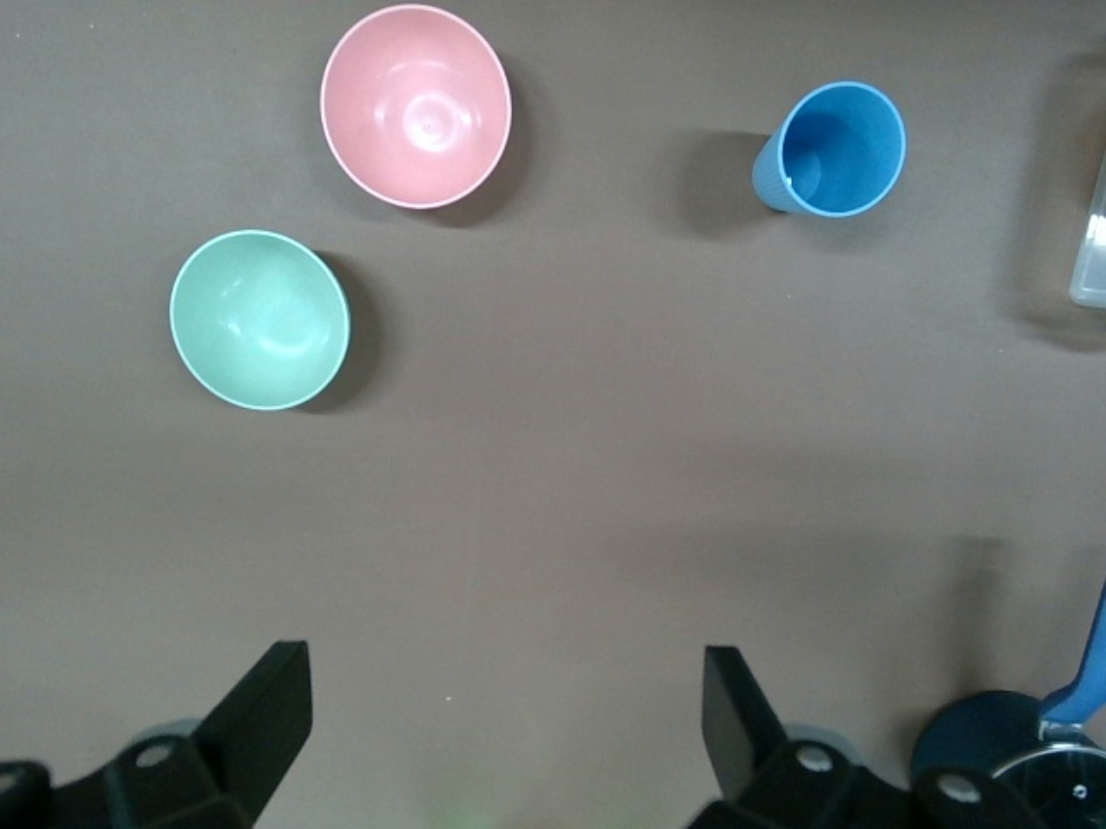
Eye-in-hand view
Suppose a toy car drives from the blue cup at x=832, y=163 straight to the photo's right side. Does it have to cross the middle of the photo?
no
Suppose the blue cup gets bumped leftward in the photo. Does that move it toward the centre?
yes
